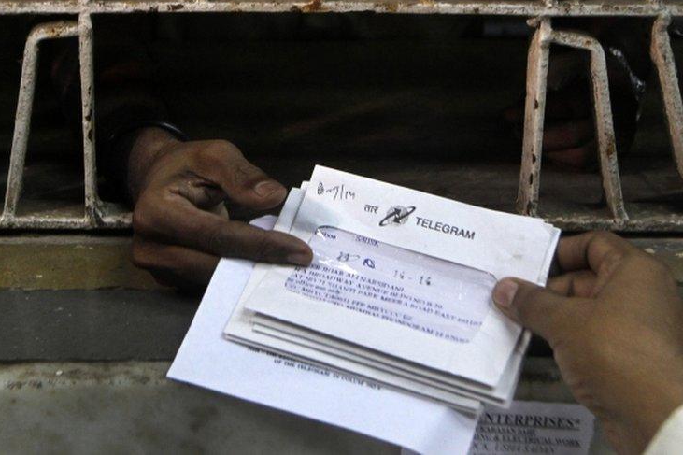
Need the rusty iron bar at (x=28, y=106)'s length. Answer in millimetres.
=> 149 millimetres
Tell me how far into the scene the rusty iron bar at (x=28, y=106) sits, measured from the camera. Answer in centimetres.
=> 104.3 centimetres
